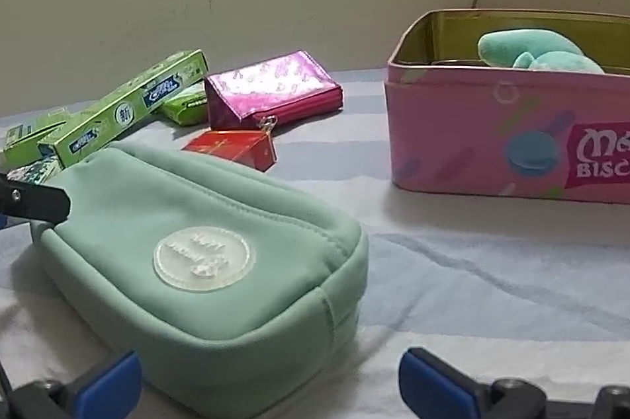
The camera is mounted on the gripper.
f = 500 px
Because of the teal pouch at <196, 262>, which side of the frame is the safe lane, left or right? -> Right
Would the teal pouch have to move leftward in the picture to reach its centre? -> No
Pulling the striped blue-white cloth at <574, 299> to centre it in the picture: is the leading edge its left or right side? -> Left
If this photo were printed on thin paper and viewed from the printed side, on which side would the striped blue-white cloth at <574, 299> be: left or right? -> Right
